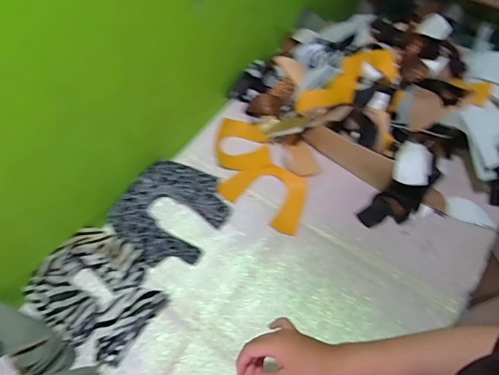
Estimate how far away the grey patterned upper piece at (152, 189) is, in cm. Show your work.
Edge pixels: (215, 176), (145, 264)
Actual span: about 20.7 cm
Apparent span = sqrt((215 - 145)^2 + (264 - 176)^2) = 112 px
Focal length: about 400 px
Depth = focal length * actual span / apparent span = 400 * 20.7 / 112 = 73.9 cm
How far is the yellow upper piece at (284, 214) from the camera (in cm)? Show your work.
Edge pixels: (219, 184), (300, 220)
Actual span: about 17.3 cm
Apparent span = sqrt((300 - 219)^2 + (220 - 184)^2) = 89 px
Depth = focal length * actual span / apparent span = 400 * 17.3 / 89 = 77.8 cm
